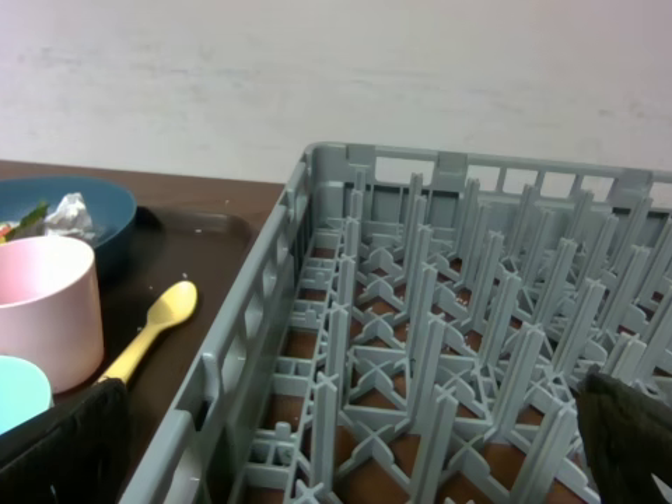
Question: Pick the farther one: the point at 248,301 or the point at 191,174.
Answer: The point at 191,174.

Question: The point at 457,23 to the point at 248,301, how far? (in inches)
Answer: 16.9 inches.

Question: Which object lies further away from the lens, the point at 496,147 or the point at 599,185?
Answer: The point at 496,147.

